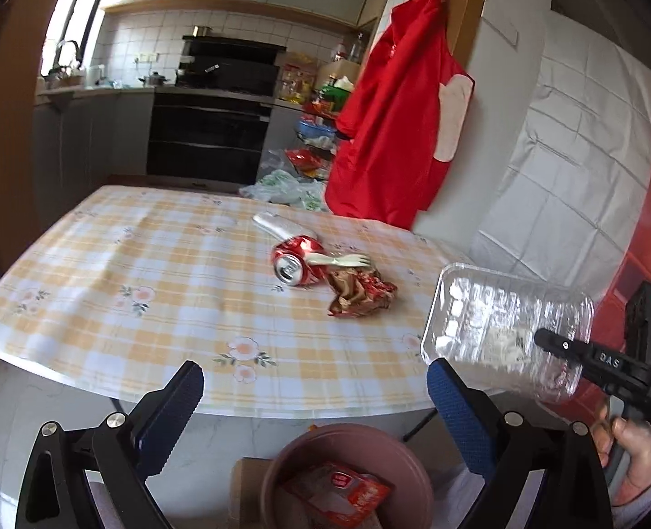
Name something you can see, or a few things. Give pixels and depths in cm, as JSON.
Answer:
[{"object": "red-and-white snack wrapper", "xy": [338, 492], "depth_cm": 33.0}, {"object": "crushed red drink can", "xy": [295, 262], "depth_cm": 44.0}, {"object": "white plastic fork", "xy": [342, 262], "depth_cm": 47.8}, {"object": "crumpled red-and-gold foil wrapper", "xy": [360, 293], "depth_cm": 41.4}, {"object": "yellow-checked floral tablecloth", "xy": [134, 271], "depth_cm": 36.9}, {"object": "red apron", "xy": [397, 117], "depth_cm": 67.7}]

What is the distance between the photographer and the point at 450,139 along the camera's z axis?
2.273ft

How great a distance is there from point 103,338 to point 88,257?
0.198 metres

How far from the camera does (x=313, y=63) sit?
78.69 inches

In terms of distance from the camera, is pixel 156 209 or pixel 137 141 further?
pixel 137 141

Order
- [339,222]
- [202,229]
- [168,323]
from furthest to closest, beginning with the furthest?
1. [339,222]
2. [202,229]
3. [168,323]

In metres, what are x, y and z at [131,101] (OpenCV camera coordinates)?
(-1.383, -1.221, 1.397)

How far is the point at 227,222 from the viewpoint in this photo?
0.592 meters

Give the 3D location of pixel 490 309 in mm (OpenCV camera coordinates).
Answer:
(173, 44, 251)

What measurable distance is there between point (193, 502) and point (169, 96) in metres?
2.237

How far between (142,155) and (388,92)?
6.226 ft

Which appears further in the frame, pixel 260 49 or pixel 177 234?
pixel 260 49

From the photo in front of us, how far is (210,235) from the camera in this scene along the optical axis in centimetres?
52.5

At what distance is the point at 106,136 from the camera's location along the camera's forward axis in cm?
138.1

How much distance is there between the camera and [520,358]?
8.91 inches

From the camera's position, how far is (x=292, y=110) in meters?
1.785

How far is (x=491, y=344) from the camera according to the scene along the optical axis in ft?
0.804

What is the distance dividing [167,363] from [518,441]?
32.5cm
